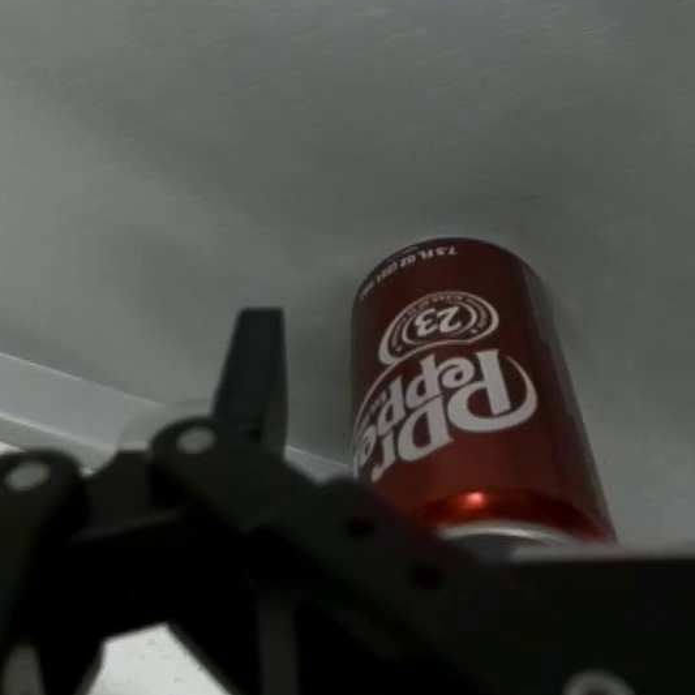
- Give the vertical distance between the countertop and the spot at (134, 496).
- 15.1 cm
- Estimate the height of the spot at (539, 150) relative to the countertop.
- 0.0 cm
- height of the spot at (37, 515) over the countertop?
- 16.1 cm
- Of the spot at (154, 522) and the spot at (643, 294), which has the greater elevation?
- The spot at (154, 522)
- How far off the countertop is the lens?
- 23.1 cm
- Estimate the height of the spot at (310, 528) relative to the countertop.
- 16.8 cm
